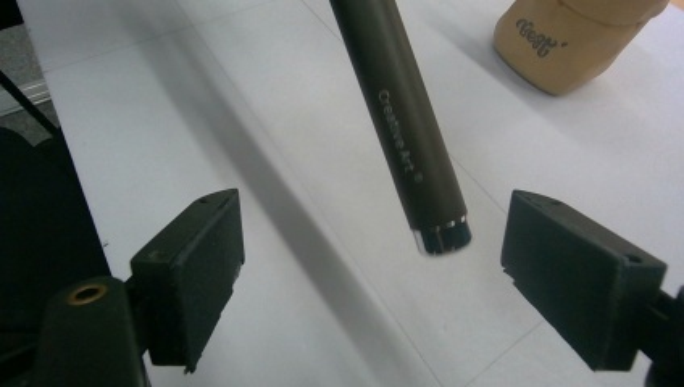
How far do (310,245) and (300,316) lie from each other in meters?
0.037

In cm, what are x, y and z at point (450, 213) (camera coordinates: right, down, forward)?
(3.2, 0.6, 10.3)

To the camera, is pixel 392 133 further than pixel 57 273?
No

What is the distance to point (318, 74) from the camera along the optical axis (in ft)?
0.840

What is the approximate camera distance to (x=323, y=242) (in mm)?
192

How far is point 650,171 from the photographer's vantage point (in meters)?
0.228

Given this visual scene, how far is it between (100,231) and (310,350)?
129mm

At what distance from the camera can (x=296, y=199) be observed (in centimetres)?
20.5

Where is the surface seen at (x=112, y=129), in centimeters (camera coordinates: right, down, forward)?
(-14.5, -4.0, 22.1)

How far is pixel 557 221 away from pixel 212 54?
0.257 metres

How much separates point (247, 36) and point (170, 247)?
0.804 feet

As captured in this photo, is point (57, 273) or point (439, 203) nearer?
point (439, 203)

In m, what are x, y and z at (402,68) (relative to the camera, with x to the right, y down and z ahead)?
(0.017, -0.035, 0.098)

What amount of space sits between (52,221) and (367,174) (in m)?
0.197

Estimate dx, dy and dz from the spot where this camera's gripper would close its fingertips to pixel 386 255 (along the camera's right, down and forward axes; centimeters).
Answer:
(1.6, 2.7, 7.8)

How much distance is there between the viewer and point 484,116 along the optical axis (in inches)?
9.63

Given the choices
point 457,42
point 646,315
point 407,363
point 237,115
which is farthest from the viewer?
point 457,42

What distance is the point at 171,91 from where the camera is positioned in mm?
240

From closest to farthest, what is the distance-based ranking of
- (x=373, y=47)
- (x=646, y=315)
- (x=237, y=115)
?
(x=646, y=315)
(x=373, y=47)
(x=237, y=115)

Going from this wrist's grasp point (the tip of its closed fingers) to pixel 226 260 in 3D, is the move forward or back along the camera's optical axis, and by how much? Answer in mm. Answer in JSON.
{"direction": "back", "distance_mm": 22}

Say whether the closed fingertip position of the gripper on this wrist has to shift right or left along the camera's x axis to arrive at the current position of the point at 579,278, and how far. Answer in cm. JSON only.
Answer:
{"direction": "right", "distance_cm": 4.1}

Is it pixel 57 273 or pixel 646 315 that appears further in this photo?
pixel 57 273

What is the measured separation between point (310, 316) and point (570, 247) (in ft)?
0.418

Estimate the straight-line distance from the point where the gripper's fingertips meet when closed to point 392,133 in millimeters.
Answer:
27

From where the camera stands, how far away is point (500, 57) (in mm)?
275

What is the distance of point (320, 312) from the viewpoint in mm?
174

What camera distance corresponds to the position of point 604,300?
0.067m
